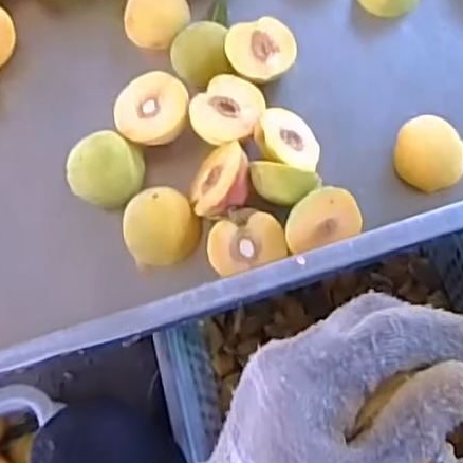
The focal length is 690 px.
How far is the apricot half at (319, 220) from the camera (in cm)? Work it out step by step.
Edge pixels: (285, 236), (361, 211)
True span ≈ 6.7 cm
Span in pixels = √((361 - 285)² + (236 - 211)²) = 80 px
Depth = focal length · true span / span in pixels = 690 · 6.7 / 80 = 57.8 cm
